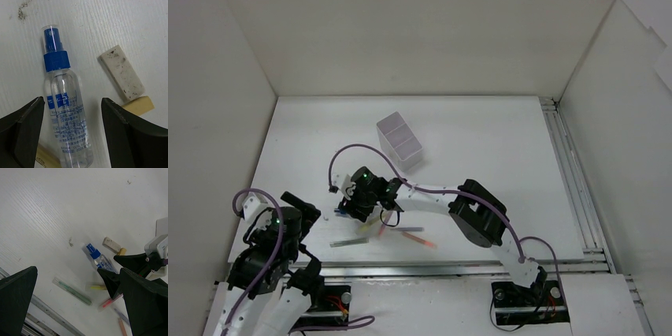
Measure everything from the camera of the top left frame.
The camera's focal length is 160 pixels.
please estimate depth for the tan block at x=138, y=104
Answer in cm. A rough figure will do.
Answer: 16
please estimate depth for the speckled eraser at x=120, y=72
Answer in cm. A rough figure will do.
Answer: 16
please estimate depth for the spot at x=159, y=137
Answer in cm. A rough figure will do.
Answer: 5
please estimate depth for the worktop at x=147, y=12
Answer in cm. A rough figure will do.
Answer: 17
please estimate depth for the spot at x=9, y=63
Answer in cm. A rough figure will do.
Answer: 16
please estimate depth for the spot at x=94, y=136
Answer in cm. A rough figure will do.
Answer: 17
